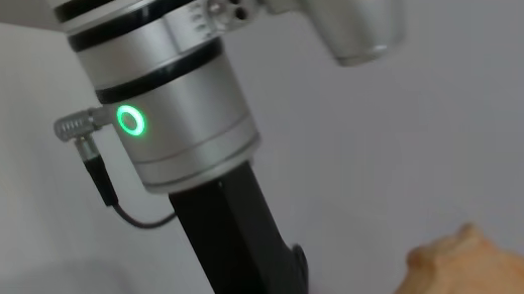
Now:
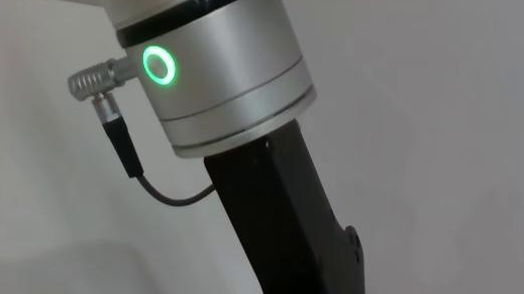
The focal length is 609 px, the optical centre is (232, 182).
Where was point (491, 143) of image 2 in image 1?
[454, 181]
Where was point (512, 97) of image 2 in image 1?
[473, 139]
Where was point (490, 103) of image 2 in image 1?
[453, 144]
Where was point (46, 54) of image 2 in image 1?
[42, 85]
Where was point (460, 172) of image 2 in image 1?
[427, 206]
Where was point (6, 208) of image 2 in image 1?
out of view
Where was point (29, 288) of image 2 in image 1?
out of view
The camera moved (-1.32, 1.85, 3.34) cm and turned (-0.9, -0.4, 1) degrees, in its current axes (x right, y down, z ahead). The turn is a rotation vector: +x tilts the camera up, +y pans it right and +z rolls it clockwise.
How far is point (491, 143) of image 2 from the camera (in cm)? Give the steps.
In image 1: (454, 181)
Lens distortion: small
Corrected for the turn = (454, 181) rotated by (0.9, 0.4, -1) degrees = (459, 167)
Parallax in x = 459 - 491 = -32 px
Pixels from centre = 459 - 232 = 227 px
Depth = (focal length · move right - pixels from centre · move ahead) / parallax = (609 · (-1.32) - 227 · 3.34) / (-32) = (-803.88 - 758.18) / (-32) = -1562.06 / (-32) = 48.8 cm
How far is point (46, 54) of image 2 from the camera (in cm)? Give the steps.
In image 1: (42, 85)
Lens distortion: small
Corrected for the turn = (42, 85) rotated by (0.9, 0.4, -1) degrees = (44, 79)
Parallax in y = 79 - 54 = 25 px
Pixels from centre = 79 - 182 = -103 px
Depth = (focal length · move down - pixels from centre · move ahead) / parallax = (609 · 1.85 - (-103) · 3.34) / 25 = (1126.65 - (-344.02)) / 25 = 1470.67 / 25 = 58.8 cm
